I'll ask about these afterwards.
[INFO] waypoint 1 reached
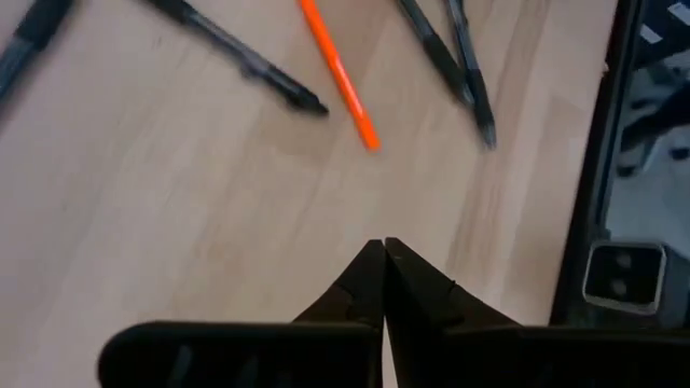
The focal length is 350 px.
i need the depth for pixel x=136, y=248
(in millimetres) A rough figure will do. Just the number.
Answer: 167
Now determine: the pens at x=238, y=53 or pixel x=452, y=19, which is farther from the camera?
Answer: pixel x=452, y=19
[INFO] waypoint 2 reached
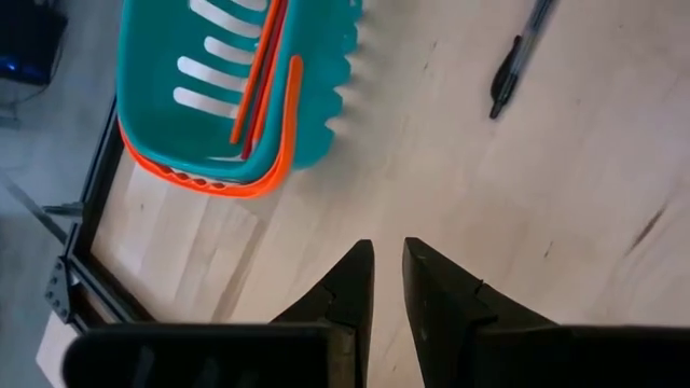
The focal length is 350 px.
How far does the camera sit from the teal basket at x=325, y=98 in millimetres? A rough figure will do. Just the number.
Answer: 249
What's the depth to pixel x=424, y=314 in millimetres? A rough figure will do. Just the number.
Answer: 82
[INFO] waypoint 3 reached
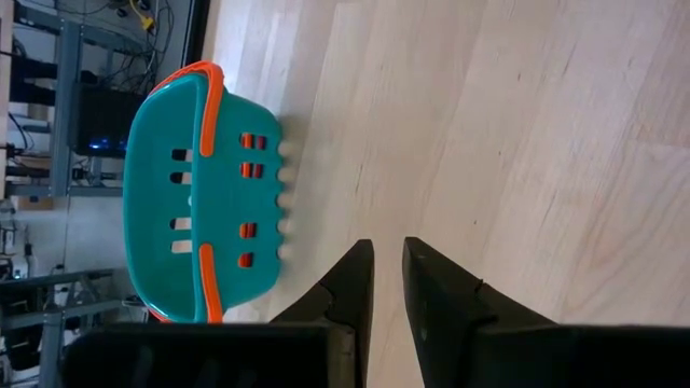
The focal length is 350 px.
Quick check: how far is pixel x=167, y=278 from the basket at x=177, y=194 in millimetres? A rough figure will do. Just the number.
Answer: 94
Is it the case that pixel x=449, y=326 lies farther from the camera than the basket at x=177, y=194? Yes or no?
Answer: no
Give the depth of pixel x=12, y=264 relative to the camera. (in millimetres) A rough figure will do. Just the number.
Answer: 4522
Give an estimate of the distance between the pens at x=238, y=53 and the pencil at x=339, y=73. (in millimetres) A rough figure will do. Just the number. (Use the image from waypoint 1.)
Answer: 58
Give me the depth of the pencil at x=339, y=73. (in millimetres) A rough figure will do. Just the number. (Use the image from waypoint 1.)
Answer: 208
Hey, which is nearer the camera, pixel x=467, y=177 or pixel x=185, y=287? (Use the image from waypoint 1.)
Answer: pixel x=185, y=287
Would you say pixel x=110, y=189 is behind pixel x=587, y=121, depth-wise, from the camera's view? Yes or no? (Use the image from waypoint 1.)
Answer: no
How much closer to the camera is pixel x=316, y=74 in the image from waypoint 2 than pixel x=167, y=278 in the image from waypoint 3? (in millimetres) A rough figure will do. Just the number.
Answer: 145
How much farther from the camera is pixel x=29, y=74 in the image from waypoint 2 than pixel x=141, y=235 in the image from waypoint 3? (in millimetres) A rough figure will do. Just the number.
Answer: 1805
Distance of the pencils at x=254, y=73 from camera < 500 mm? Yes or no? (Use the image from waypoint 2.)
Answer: yes
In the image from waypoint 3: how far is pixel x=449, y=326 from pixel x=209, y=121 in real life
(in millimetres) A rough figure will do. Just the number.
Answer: 249
